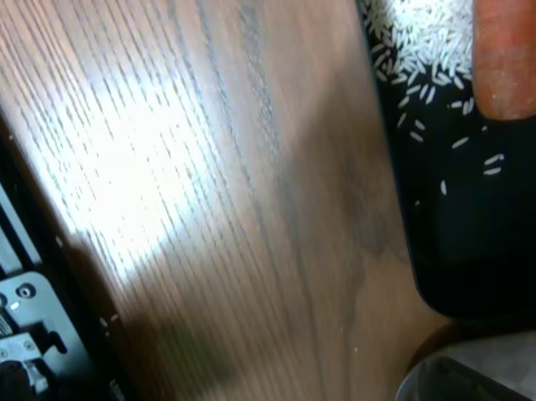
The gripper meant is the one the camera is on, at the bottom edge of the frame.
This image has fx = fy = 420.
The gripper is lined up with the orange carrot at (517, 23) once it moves eleven centimetres to the right and seven centimetres up.
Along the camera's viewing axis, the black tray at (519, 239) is twenty-one centimetres out.
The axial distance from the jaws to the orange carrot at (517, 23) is ten centimetres.
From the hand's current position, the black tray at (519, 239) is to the right.
